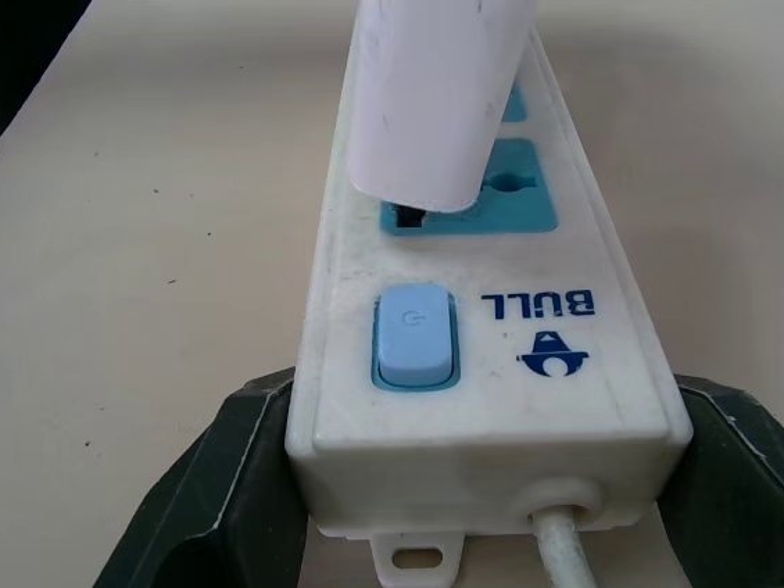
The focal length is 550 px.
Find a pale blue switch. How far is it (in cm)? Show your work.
Position in the image: (415, 347)
Edge pixels: (378, 335), (451, 335)
Span in the image = 451 − 378 = 73 px
Actual span ≈ 1.1 cm
Depth = focal length × actual span ÷ span in the image = 550 × 1.1 ÷ 73 = 8.3 cm
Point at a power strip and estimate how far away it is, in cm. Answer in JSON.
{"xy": [483, 384], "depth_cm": 7.6}
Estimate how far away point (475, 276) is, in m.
0.089
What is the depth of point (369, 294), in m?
0.086
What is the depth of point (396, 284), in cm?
8.7
